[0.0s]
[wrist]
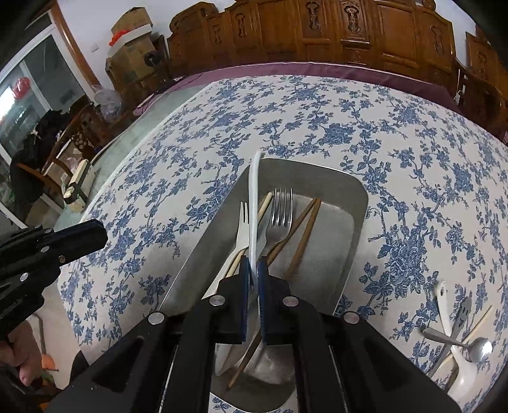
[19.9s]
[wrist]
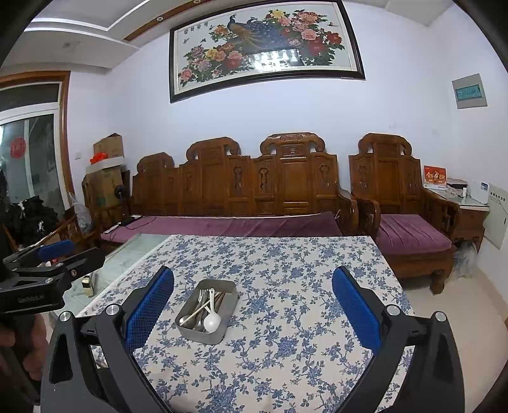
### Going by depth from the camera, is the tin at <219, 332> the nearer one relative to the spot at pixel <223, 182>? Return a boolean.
True

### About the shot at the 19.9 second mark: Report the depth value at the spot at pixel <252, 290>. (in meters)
0.603 m.

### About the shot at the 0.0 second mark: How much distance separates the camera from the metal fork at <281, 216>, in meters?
0.207 m.

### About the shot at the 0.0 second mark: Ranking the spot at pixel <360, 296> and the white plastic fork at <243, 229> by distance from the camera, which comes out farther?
The white plastic fork at <243, 229>.

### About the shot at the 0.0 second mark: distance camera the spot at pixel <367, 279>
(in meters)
0.155 m.

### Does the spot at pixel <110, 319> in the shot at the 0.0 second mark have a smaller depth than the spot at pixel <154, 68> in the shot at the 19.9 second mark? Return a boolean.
True

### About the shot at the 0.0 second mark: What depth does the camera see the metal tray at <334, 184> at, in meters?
0.178 m.

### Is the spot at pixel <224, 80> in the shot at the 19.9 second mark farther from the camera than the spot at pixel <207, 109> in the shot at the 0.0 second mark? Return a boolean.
True

